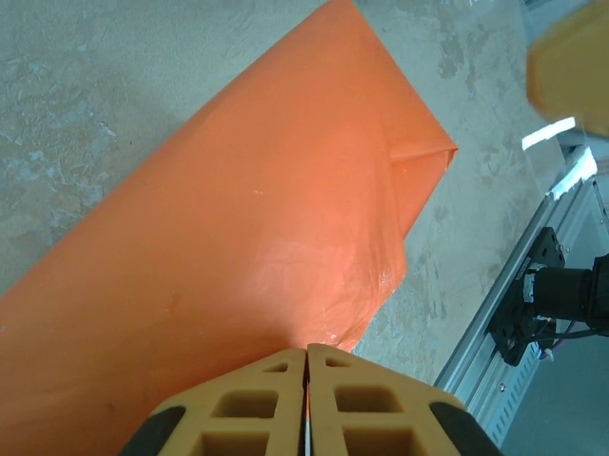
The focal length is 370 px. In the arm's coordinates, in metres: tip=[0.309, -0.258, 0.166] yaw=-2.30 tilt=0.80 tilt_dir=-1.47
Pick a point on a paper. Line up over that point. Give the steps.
Paper: pixel (239, 238)
Going straight down, the gripper lands at: (157, 304)
Offset right in the picture ≈ -0.020 m (as if seen from straight overhead; perspective puts the point's pixel right of the landing spot)
Offset up in the picture ≈ 0.029 m
Picture right, in the arm's axes = (cos(yaw), sin(yaw)) = (cos(-2.30), sin(-2.30)) = (-0.666, -0.746)
Picture up, in the arm's axes = (-sin(yaw), cos(yaw)) = (0.746, -0.666)
Move = offset right · picture right + offset up · picture up = -0.020 · (-0.666, -0.746) + 0.029 · (0.746, -0.666) = (0.035, -0.004) m
Target = tip + move = (0.309, -0.258) + (0.035, -0.004) = (0.344, -0.262) m
Length of the move = √(0.035² + (-0.004)²) = 0.035 m
Lined up before moving (within 0.02 m)? 0.035 ≥ 0.02, so no
